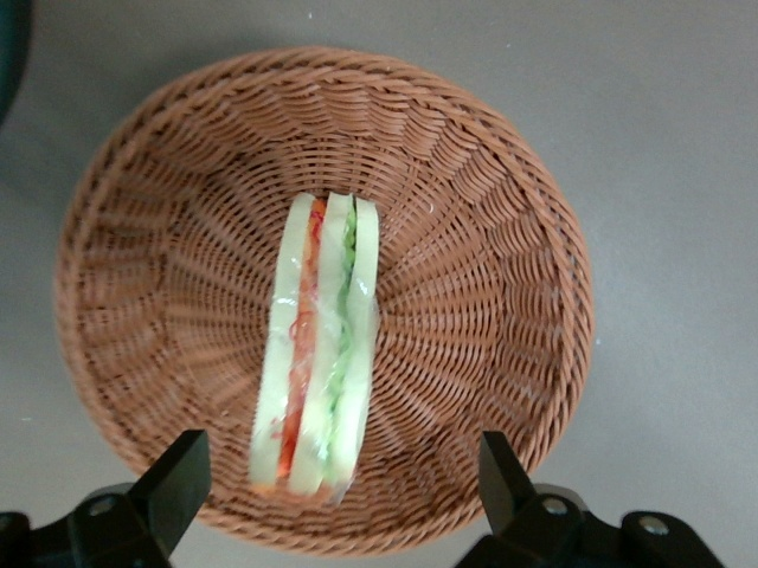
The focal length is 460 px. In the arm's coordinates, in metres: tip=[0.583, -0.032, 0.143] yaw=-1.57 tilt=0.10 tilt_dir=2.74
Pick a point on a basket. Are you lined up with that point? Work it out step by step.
Basket: at (498, 213)
Going straight down, the gripper lands at: (364, 347)
Offset right in the image ≈ 0.073 m
Offset up in the image ≈ 0.068 m
Image right, in the arm's axes = (cos(yaw), sin(yaw)) = (cos(-1.57), sin(-1.57)) = (0.001, -1.000)
Image up, in the arm's axes = (-sin(yaw), cos(yaw)) = (1.000, 0.001)
Move = offset right × image right + offset up × image up = 0.073 × (0.001, -1.000) + 0.068 × (1.000, 0.001) = (0.068, -0.073) m
New position = tip + move = (0.583, -0.032) + (0.068, -0.073) = (0.651, -0.105) m
Distance to move = √(0.068² + (-0.073)²) = 0.100 m
Lined up (within 0.02 m)? 0.100 ≥ 0.02, so no
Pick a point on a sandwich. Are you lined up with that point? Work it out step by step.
Sandwich: at (318, 355)
Going straight down, the gripper lands at: (364, 347)
Offset right in the image ≈ -0.024 m
Offset up in the image ≈ -0.001 m
Image right, in the arm's axes = (cos(yaw), sin(yaw)) = (cos(-1.57), sin(-1.57)) = (0.001, -1.000)
Image up, in the arm's axes = (-sin(yaw), cos(yaw)) = (1.000, 0.001)
Move = offset right × image right + offset up × image up = -0.024 × (0.001, -1.000) + (-0.001) × (1.000, 0.001) = (-0.001, 0.024) m
New position = tip + move = (0.583, -0.032) + (-0.001, 0.024) = (0.582, -0.008) m
Distance to move = √((-0.001)² + 0.024²) = 0.024 m
Lined up (within 0.02 m)? 0.024 ≥ 0.02, so no
